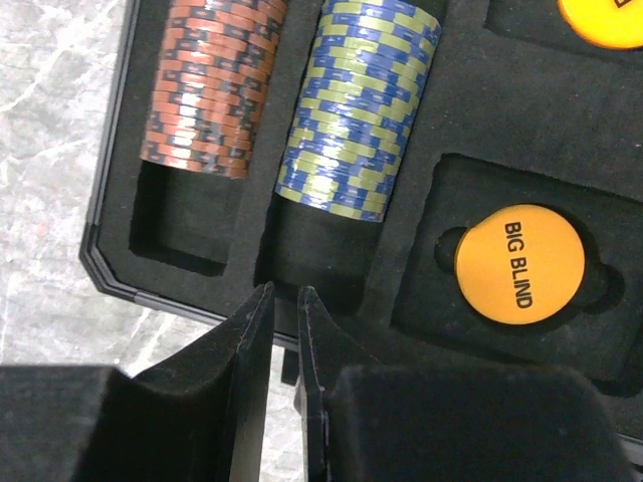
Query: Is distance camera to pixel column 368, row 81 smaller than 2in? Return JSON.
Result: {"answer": false}
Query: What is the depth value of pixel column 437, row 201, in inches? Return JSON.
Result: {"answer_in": 6.5}
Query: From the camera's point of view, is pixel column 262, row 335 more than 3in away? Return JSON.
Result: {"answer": true}
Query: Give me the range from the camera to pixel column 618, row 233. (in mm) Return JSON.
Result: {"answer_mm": 162}
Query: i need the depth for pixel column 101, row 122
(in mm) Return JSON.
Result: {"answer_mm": 209}
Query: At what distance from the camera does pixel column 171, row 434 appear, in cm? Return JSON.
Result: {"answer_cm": 4.6}
